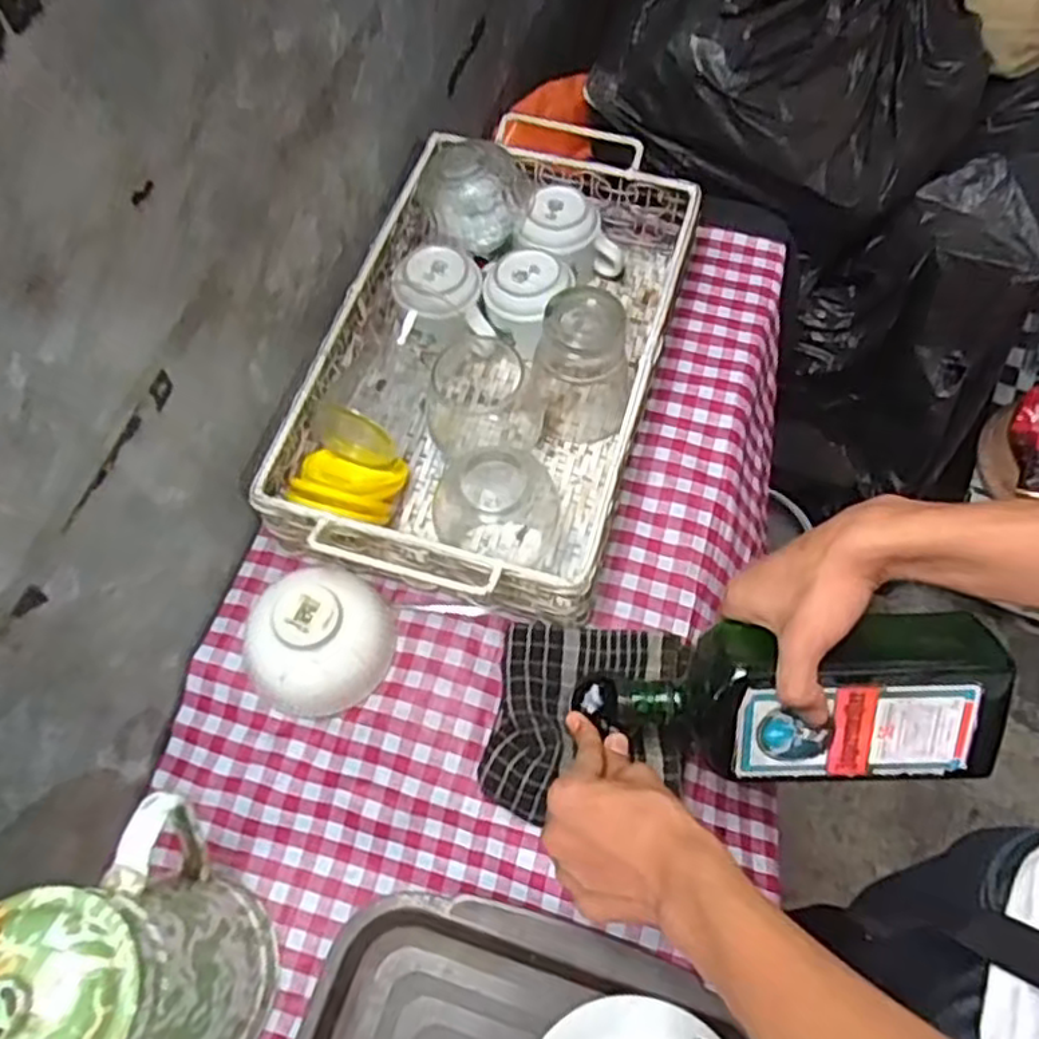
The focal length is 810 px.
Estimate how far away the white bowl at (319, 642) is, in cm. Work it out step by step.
Edge pixels: (243, 640), (397, 640)
Actual size ≈ 11.1 cm
Size in pixels = 397 - 243 = 154 px
Depth = focal length * actual size / size in pixels = 810 * 11.1 / 154 = 58.4 cm
